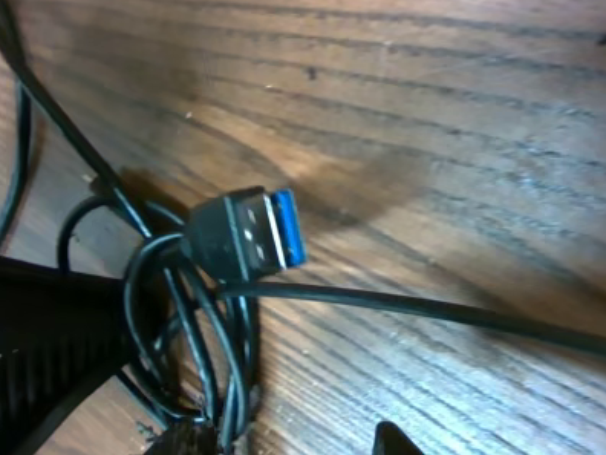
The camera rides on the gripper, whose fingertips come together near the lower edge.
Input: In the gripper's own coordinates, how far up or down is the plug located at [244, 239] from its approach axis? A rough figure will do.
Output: 3 cm up
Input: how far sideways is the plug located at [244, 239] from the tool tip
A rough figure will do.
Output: 1 cm to the left
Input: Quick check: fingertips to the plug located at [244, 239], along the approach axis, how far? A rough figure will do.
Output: 2 cm
